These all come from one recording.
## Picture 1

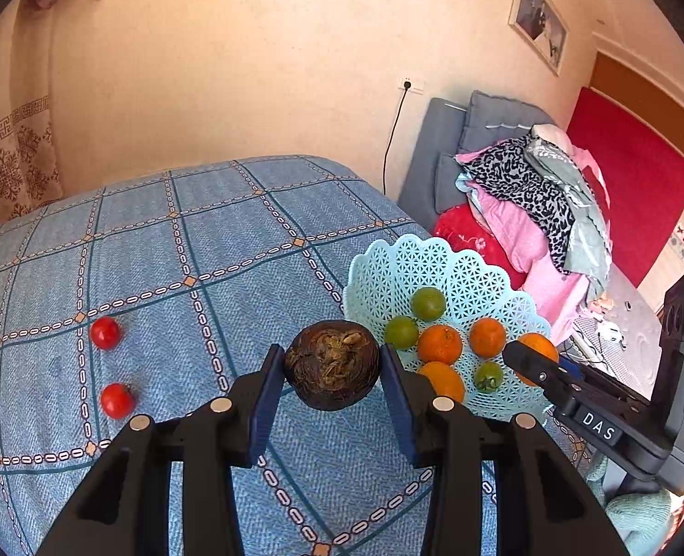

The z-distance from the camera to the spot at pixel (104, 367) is 0.162 metres.
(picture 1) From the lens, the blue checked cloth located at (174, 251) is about 0.267 metres away.
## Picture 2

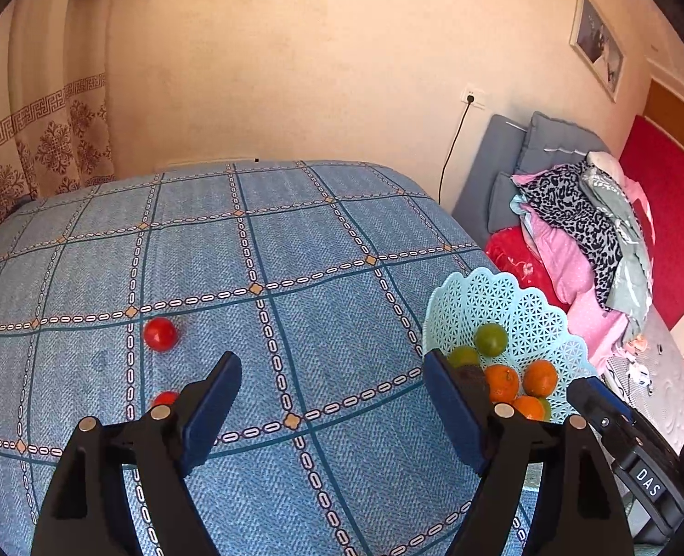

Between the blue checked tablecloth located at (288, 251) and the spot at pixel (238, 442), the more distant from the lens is the blue checked tablecloth located at (288, 251).
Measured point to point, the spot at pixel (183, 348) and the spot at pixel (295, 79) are 0.984 metres apart.
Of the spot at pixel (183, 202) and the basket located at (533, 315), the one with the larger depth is the spot at pixel (183, 202).
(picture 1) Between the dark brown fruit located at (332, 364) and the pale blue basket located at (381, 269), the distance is 0.169 metres.
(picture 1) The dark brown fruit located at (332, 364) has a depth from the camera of 0.105 metres.
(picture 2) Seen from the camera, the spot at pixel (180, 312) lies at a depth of 0.223 metres.
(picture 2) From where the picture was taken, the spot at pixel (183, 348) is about 0.202 metres away.
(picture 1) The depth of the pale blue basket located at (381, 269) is 0.265 metres.
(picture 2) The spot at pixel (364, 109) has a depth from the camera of 0.986 metres.
